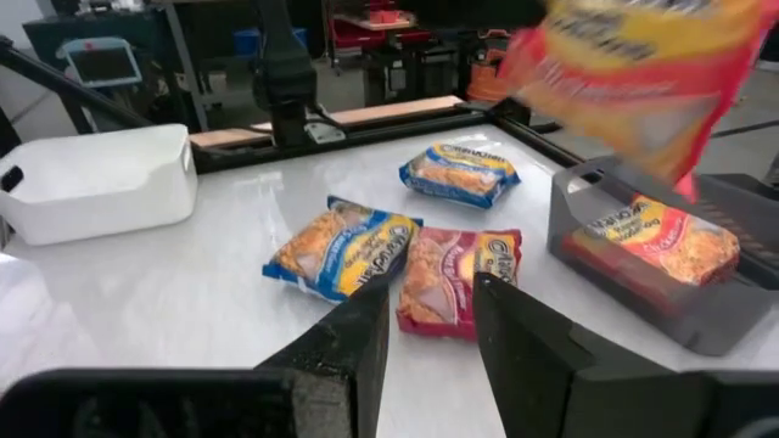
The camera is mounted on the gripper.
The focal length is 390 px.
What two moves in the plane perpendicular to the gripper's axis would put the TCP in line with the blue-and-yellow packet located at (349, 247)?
Left by 52 millimetres, down by 104 millimetres
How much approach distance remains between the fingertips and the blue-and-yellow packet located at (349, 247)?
Approximately 255 millimetres
